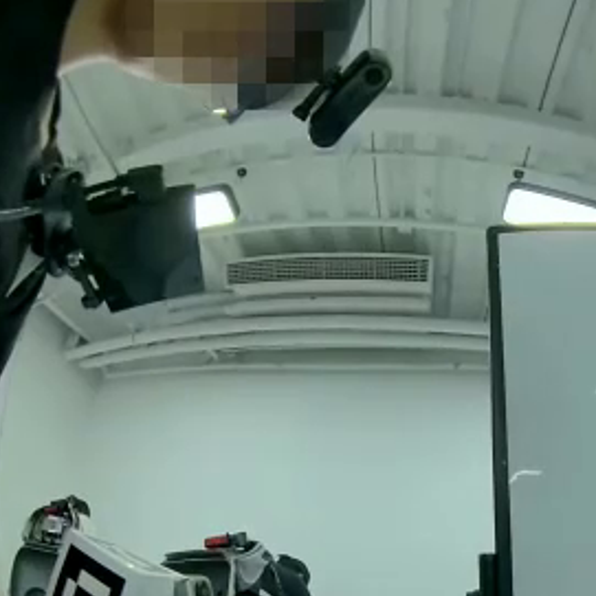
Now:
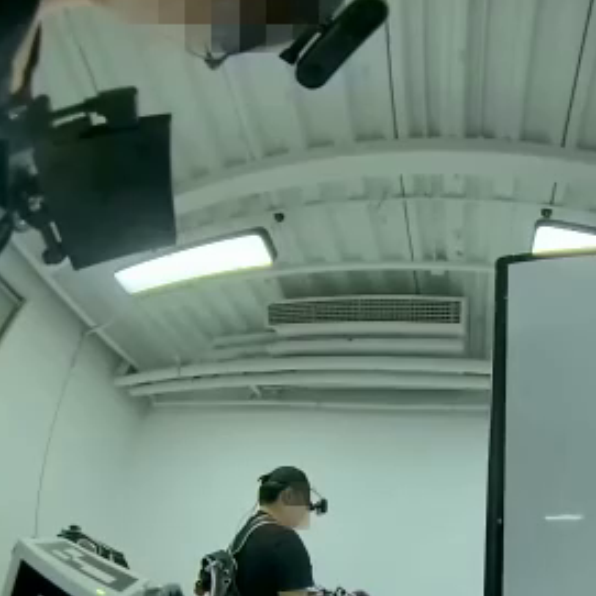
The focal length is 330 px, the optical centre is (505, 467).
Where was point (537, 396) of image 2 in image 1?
[531, 357]
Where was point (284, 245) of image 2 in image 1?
[246, 201]
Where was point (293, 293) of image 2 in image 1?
[253, 251]
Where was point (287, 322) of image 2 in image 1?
[246, 281]
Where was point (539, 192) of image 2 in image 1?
[513, 154]
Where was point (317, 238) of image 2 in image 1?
[281, 194]
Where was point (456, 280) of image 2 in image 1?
[423, 238]
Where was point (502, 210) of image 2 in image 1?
[474, 169]
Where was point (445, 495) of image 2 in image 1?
[412, 455]
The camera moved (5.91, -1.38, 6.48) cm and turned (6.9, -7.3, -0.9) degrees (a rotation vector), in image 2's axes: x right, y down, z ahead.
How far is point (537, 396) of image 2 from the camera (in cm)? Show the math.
Match in image 1: (531, 357)
Lens distortion: small
Without the rotation = (531, 357) rotated by (-6.9, 7.3, 0.9) degrees = (574, 399)
Disparity in x = 574 - 537 = 37 px
Pixels from centre = 574 - 505 = 69 px
Depth = (focal length * move right - pixels from centre * move ahead) / disparity = (330 * 5.91 - 69 * 6.48) / 37 = (1950.3 - 447.12) / 37 = 1503.18 / 37 = 40.6 cm
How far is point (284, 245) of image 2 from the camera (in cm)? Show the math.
Match in image 1: (246, 201)
Lens distortion: too large to triangulate
Estimated depth: about 147.1 cm
